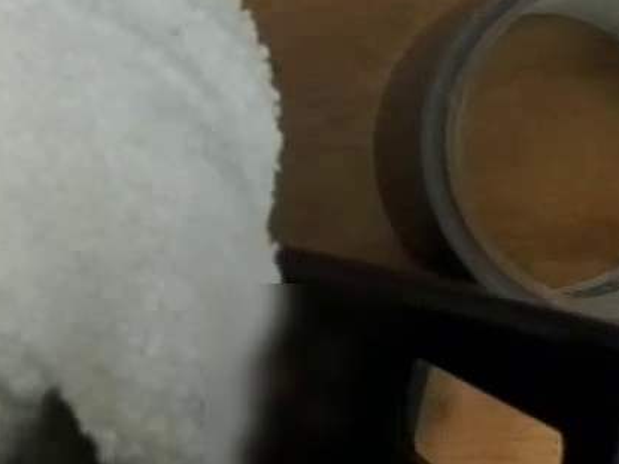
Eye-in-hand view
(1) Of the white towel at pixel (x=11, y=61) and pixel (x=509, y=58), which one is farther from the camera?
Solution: My answer is pixel (x=509, y=58).
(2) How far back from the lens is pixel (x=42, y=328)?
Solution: Approximately 14.1 centimetres.
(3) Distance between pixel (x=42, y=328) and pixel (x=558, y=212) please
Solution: It's about 20.5 centimetres.
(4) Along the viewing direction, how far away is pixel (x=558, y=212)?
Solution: Close to 31.7 centimetres.
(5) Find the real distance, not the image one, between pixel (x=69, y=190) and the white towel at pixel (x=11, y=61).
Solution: It's about 1.9 centimetres.
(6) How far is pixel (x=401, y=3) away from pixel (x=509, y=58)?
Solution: approx 3.3 centimetres
